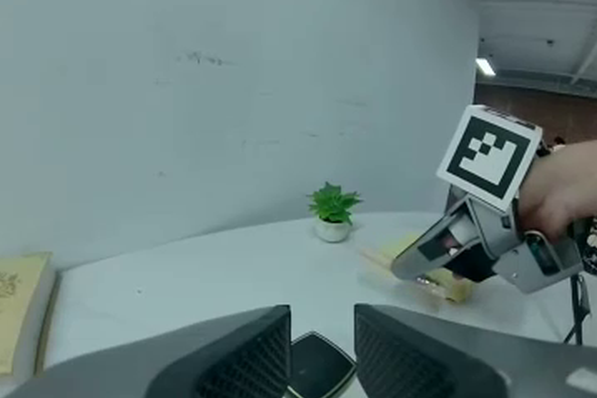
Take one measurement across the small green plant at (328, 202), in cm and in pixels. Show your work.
Real size ≈ 7.6 cm
Edge pixels: (311, 195), (350, 211)
Apparent size = √((350 - 311)² + (211 - 195)²) = 42 px
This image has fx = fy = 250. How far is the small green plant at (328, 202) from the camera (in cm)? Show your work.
Distance from the camera = focal length · real size / apparent size = 250 · 7.6 / 42 = 45.2 cm
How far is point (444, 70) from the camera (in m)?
1.105
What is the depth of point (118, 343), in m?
0.197
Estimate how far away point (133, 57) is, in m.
0.289
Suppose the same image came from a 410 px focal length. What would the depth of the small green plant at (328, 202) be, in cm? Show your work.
Distance from the camera = focal length · real size / apparent size = 410 · 7.6 / 42 = 74.2 cm
